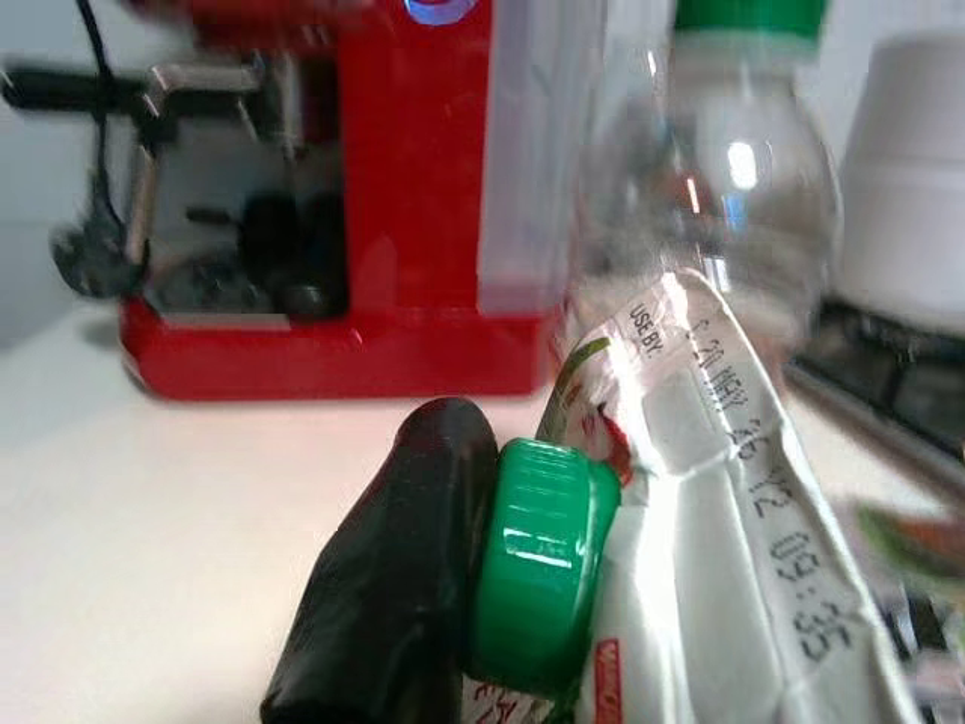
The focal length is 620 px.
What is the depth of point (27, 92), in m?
0.31
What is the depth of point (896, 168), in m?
0.36
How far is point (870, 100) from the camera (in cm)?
38.6
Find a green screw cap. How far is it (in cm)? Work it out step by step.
Location: (558, 498)
Edge pixels: (518, 690), (566, 449)
Size in the image = √((566 - 518)² + (690 - 449)²) = 246 px
Actual size ≈ 2.8 cm
Depth = focal length · actual size / size in the image = 620 · 2.8 / 246 = 7.1 cm
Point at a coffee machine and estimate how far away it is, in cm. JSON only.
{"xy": [410, 282], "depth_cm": 30.4}
